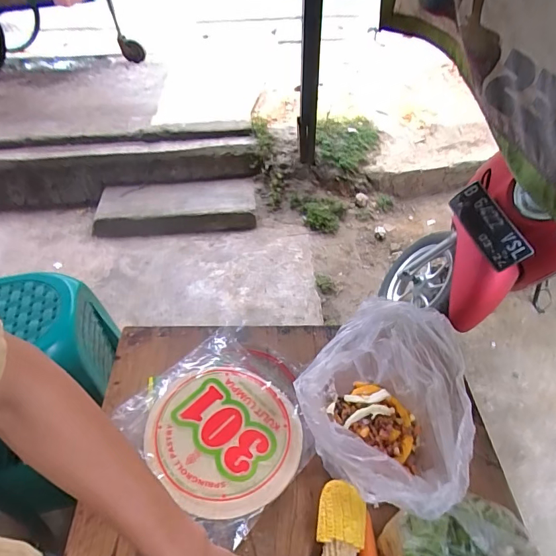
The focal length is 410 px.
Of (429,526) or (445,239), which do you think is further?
(445,239)

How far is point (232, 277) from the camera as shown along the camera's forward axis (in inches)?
83.75

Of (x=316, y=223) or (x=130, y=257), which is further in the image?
(x=316, y=223)

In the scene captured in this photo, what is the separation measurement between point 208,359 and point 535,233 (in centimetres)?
126.1

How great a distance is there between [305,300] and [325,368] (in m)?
1.42

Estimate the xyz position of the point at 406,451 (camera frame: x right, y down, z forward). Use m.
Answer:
(0.192, 0.260, 0.610)

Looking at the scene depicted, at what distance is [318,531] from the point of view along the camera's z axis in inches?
19.85

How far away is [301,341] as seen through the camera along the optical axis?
75.2 cm

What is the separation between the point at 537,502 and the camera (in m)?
1.49

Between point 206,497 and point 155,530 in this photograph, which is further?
point 206,497

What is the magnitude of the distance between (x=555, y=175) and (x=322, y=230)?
139.6cm

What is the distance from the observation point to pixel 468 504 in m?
0.48

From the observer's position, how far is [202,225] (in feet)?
7.92

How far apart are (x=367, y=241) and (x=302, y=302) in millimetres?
812

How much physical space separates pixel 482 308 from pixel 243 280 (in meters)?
1.13

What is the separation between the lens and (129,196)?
257.4 cm

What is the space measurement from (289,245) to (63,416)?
2.05 m

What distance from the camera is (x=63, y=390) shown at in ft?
1.17

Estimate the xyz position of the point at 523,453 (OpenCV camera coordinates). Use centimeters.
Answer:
(96.9, 69.4, 161.1)

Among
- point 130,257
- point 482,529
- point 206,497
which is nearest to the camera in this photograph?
point 482,529

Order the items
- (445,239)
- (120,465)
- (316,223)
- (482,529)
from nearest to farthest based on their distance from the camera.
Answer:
(120,465) < (482,529) < (445,239) < (316,223)

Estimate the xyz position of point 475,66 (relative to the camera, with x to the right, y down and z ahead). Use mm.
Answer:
(735, -786, 1517)

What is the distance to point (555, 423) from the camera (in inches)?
68.27
